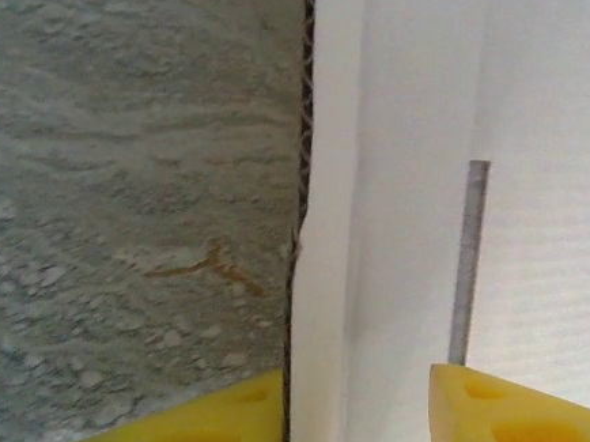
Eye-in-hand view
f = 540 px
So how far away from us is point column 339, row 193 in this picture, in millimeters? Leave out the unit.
101
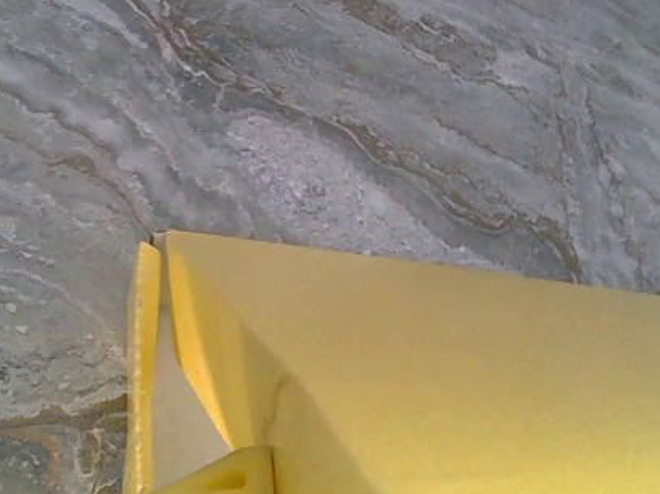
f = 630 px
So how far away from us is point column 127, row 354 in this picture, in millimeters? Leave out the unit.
171
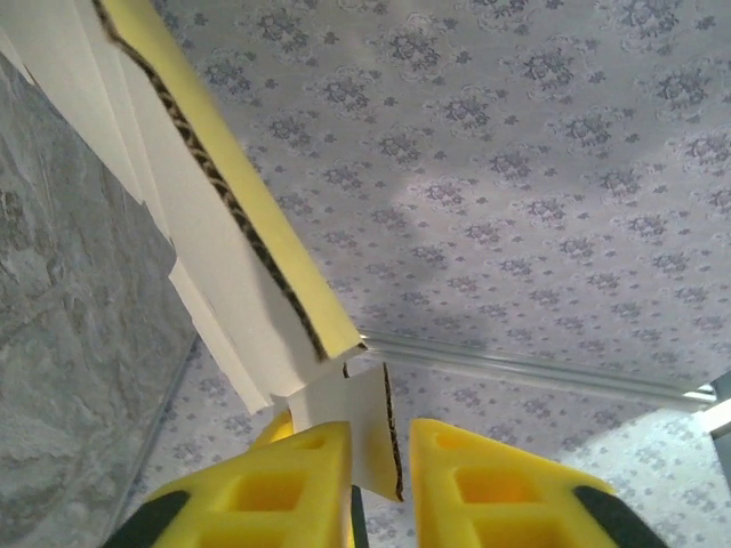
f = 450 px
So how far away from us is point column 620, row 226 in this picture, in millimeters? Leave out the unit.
571
